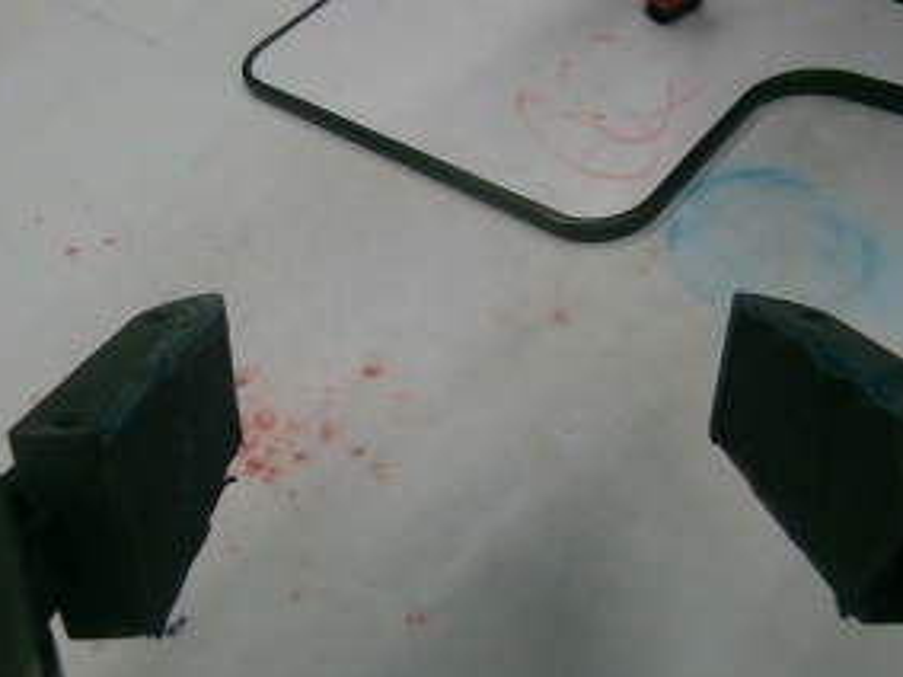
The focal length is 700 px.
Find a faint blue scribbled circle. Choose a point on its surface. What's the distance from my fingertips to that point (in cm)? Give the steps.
Where the fingertips would meet: at (471, 353), depth ≈ 10.8 cm
Faint blue scribbled circle: at (761, 234), depth ≈ 16.4 cm
Forward = object depth − fingertip depth = 16.4 − 10.8 = 5.6 cm
Right of the fingertips ≈ 7.1 cm
Down from the fingertips ≈ -3.1 cm
Distance = √(forward² + right² + down²) = √(5.6² + 7.1² + (-3.1)²) = 9.6 cm
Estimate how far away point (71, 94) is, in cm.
25.7
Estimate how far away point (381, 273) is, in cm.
17.9
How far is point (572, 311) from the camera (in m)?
0.161
